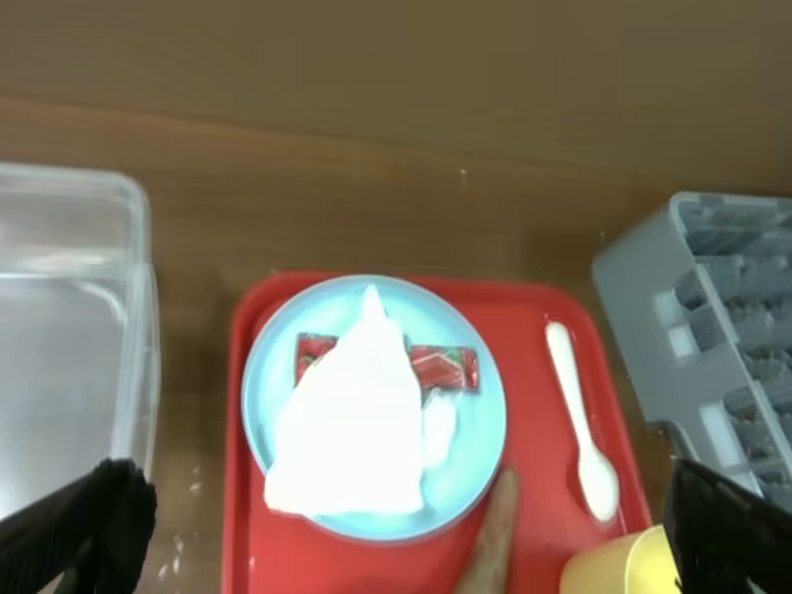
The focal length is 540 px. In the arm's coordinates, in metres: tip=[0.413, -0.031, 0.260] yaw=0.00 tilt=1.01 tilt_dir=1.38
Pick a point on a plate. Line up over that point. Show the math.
Plate: pixel (320, 312)
Going straight down, the gripper lands at: (277, 572)
Error right in the image ≈ 0.010 m
Error up in the image ≈ 0.171 m
Image right, in the arm's axes = (cos(yaw), sin(yaw)) = (cos(0.00), sin(0.00)) = (1.000, 0.000)
Image up, in the arm's axes = (-sin(yaw), cos(yaw)) = (0.000, 1.000)
Move = error right × image right + error up × image up = 0.010 × (1.000, 0.000) + 0.171 × (0.000, 1.000) = (0.010, 0.171) m
Goal = tip + move = (0.413, -0.031) + (0.010, 0.171) = (0.423, 0.140) m
Length of the move = √(0.010² + 0.171²) = 0.171 m
Lined up before moving (within 0.02 m)? 0.171 ≥ 0.02, so no
